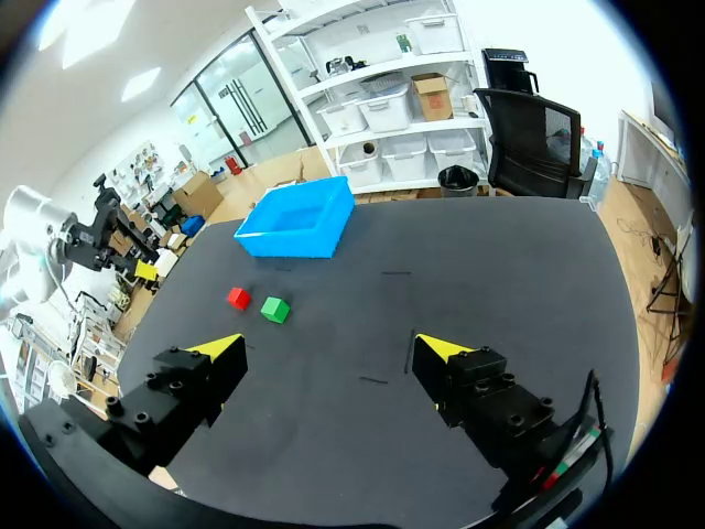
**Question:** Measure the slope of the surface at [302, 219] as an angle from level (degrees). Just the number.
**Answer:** 3

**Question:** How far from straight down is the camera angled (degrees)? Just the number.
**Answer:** 45

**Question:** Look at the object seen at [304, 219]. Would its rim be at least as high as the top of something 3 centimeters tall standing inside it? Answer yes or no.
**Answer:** Yes

